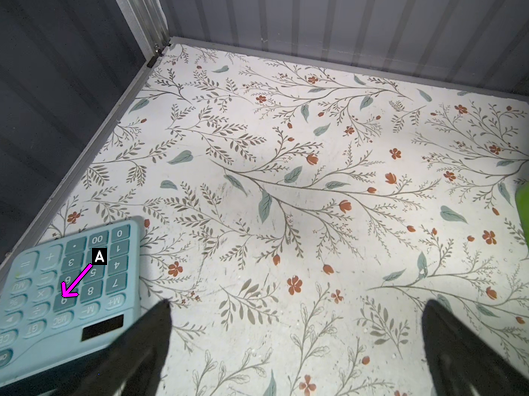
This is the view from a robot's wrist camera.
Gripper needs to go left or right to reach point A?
Left.
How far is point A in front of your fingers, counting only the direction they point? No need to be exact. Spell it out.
Ten centimetres.
